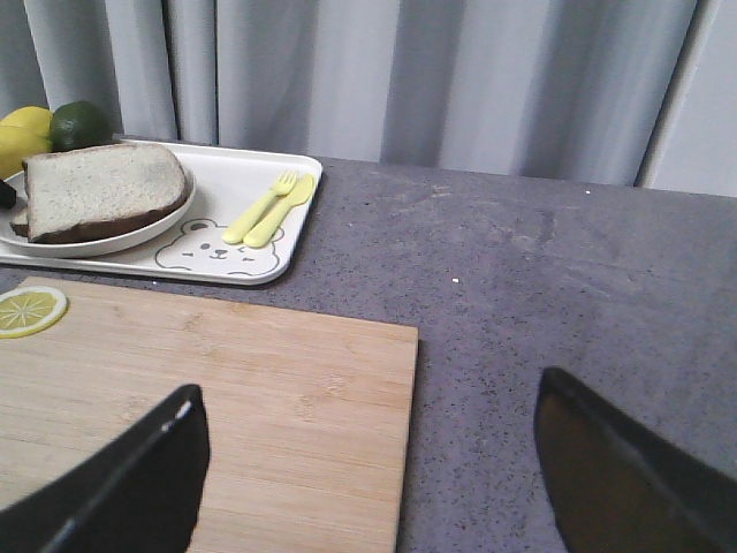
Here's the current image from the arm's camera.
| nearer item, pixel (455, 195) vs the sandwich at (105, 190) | sandwich at (105, 190) |
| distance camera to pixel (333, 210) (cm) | 63.0 |
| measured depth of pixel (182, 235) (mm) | 561 |
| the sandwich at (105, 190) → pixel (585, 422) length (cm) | 52.7 |
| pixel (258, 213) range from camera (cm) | 59.1 |
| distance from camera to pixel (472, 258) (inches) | 22.2 |
